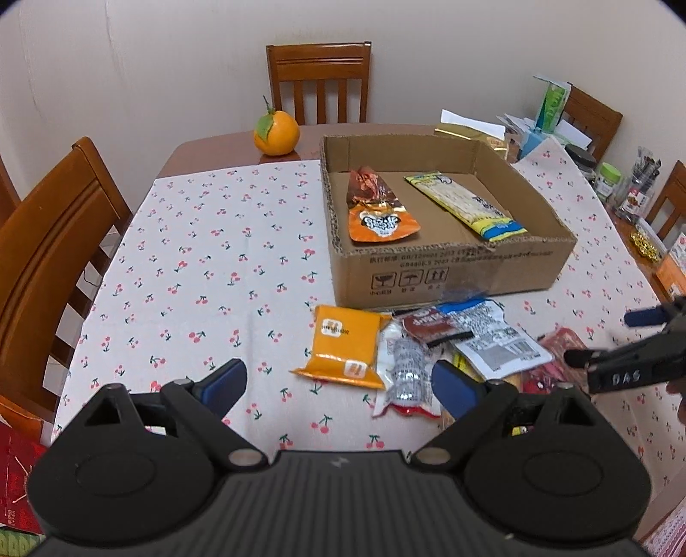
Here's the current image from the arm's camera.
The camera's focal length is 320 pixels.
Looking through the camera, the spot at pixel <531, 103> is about 1145 mm away.
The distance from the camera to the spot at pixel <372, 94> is 1132 mm.
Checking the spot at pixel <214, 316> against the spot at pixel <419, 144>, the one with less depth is the spot at pixel <214, 316>.
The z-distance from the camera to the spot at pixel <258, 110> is 1131 mm.
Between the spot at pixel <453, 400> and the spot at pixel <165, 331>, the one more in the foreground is the spot at pixel <453, 400>.
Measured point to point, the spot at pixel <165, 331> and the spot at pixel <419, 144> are 412 mm apart.
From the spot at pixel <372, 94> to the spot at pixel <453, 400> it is 1322 mm.
